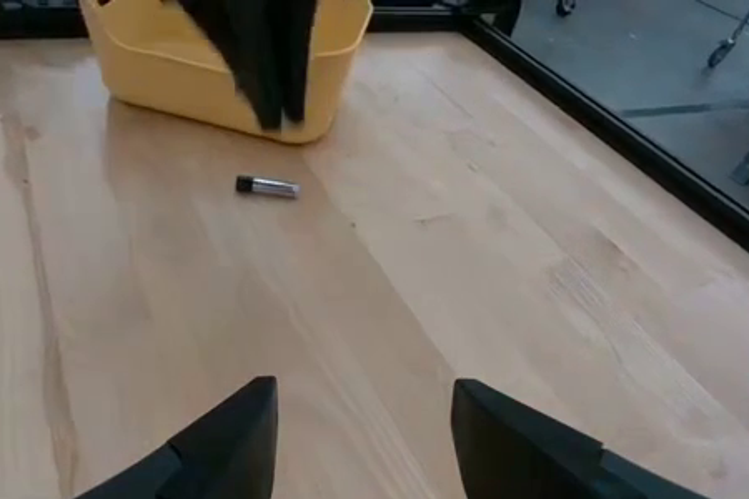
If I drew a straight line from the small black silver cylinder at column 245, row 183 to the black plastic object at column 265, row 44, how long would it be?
Roughly 13.5cm
